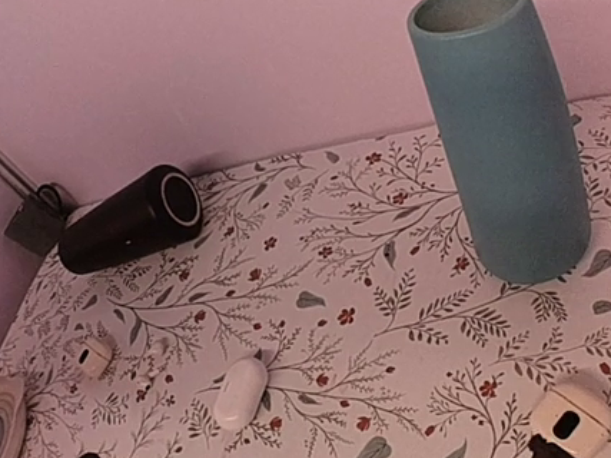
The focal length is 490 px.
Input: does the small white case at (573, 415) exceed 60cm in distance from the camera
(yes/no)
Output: No
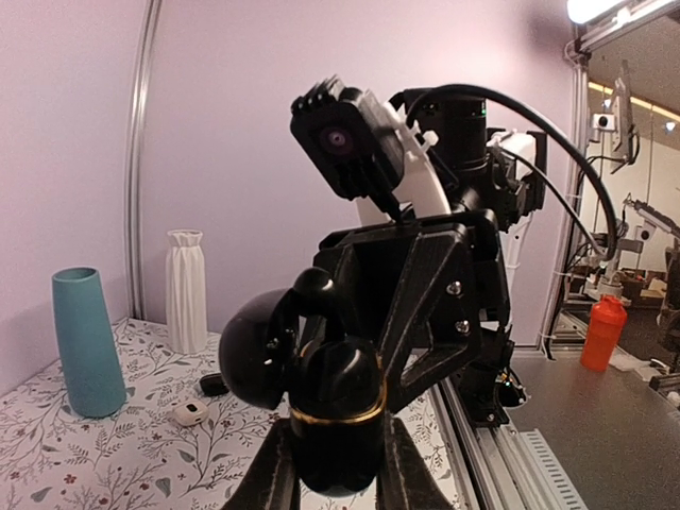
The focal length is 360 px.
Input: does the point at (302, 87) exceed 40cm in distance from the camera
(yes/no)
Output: Yes
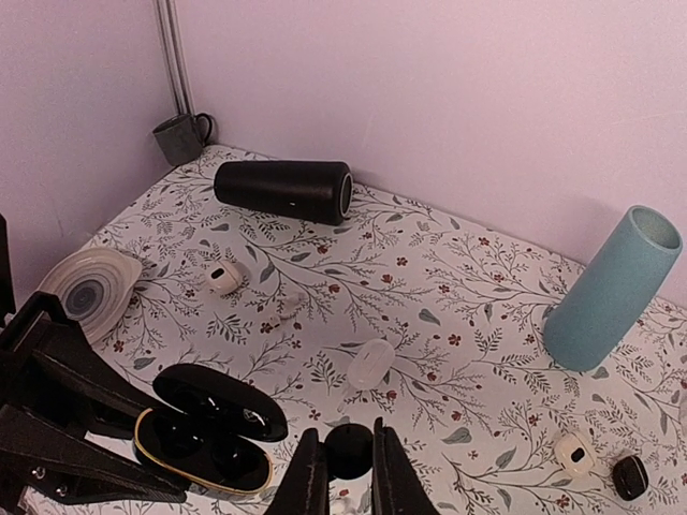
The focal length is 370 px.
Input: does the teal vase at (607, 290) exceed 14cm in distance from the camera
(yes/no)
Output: Yes
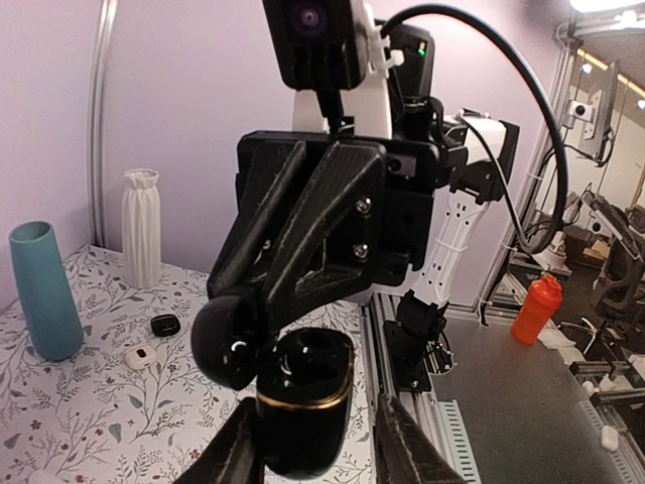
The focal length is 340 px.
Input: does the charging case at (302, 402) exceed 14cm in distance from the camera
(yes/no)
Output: No
